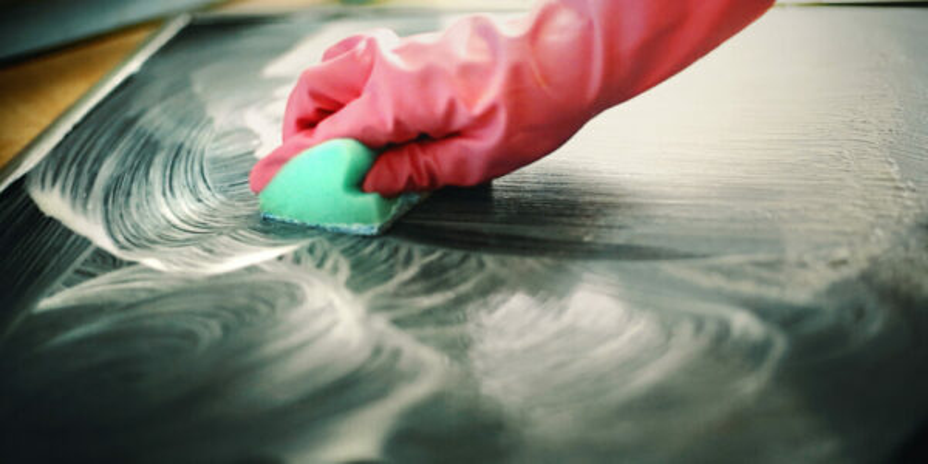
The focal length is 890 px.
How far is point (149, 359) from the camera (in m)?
0.43
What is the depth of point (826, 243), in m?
0.46
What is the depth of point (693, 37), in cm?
46.5
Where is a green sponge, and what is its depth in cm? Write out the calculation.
Pixel: (331, 192)
Opposite edges: (268, 184), (418, 201)
Size in pixels = sqrt((418 - 268)^2 + (201 - 184)^2) = 151 px
Actual size: about 8.5 cm
Depth = focal length * actual size / size in pixels = 890 * 8.5 / 151 = 50.1 cm
